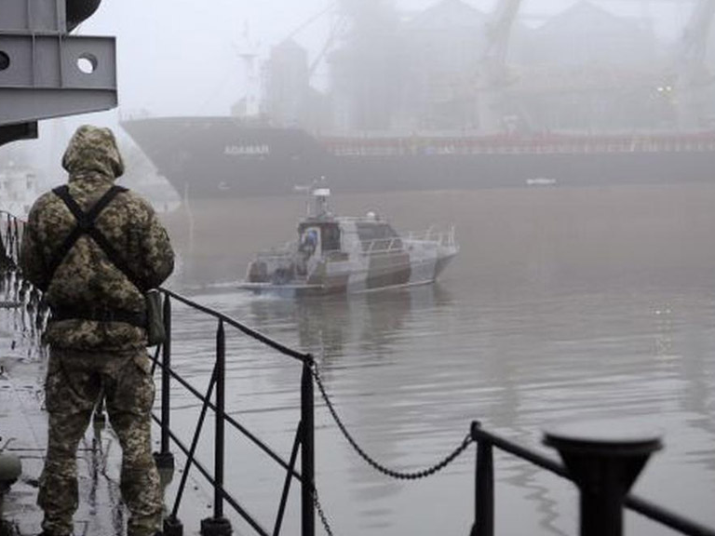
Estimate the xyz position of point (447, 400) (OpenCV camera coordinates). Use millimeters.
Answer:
(1492, 2204, 19472)

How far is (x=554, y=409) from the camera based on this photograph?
18.3m

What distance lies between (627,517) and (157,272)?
28.0 ft

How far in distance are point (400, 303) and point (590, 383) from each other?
20.0 meters

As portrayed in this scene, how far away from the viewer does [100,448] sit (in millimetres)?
7220

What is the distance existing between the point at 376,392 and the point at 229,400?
113 inches

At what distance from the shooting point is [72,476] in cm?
441

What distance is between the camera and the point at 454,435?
608 inches

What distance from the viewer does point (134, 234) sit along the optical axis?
4.17m

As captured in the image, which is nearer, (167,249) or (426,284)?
(167,249)

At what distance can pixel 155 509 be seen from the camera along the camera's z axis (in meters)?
4.39

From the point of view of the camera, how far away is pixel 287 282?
141 feet

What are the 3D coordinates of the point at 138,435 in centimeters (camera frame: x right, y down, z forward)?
(-81, 62, 432)

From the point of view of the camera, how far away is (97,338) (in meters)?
4.18

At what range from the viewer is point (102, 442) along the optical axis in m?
7.46

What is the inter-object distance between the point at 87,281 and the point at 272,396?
1498 cm

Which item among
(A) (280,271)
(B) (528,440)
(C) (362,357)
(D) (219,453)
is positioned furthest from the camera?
(A) (280,271)

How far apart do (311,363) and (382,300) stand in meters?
38.4

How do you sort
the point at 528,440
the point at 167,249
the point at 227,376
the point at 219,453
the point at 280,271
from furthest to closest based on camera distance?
the point at 280,271
the point at 227,376
the point at 528,440
the point at 219,453
the point at 167,249

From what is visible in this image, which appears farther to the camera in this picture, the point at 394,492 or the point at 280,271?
the point at 280,271

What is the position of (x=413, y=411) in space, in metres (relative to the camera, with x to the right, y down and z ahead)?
(0.87, 2.21, 18.04)

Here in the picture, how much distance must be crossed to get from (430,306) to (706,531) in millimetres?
37422

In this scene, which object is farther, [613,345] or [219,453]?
[613,345]
